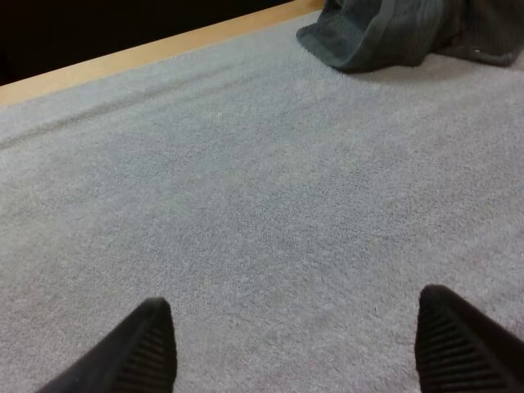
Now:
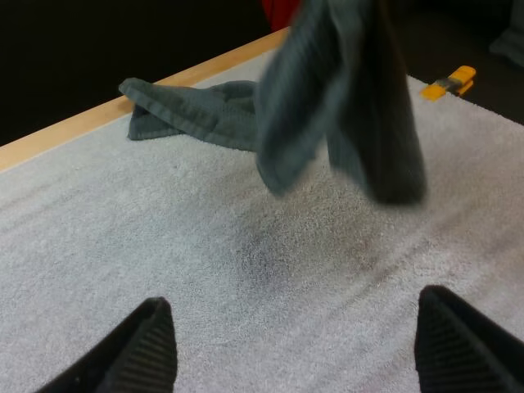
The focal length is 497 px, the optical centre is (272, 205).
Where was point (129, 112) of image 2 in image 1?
[319, 9]
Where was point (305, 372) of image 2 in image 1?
[478, 284]
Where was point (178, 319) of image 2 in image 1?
[338, 204]
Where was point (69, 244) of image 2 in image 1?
[242, 119]
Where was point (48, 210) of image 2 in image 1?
[228, 88]
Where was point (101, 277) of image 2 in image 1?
[268, 153]
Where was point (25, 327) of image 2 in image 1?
[192, 183]
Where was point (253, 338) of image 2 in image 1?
[419, 238]
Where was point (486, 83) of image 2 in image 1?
out of view
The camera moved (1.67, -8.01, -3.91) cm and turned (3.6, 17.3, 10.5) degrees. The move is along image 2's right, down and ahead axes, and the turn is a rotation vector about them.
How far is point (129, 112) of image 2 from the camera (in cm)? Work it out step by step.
In image 1: (319, 9)
Lens distortion: small
Without the rotation = (319, 9) rotated by (-3.6, -17.3, -10.5) degrees = (134, 48)
Parallax in y = 48 − 112 = -64 px
Pixels from centre = 48 − 205 = -157 px
Depth = (focal length × move down − pixels from centre × move ahead) ÷ parallax = (497 × (-8.01) − (-157) × (-3.91)) ÷ (-64) = (-3980.97 − 613.87) ÷ (-64) = -4594.84 ÷ (-64) = 71.8 cm
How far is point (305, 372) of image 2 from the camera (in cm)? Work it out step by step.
In image 1: (478, 284)
Lens distortion: small
Without the rotation = (478, 284) rotated by (-3.6, -17.3, -10.5) degrees = (332, 286)
Parallax in y = 286 − 372 = -86 px
Pixels from centre = 286 − 205 = 81 px
Depth = (focal length × move down − pixels from centre × move ahead) ÷ parallax = (497 × (-8.01) − 81 × (-3.91)) ÷ (-86) = (-3980.97 − (-316.71)) ÷ (-86) = -3664.26 ÷ (-86) = 42.6 cm
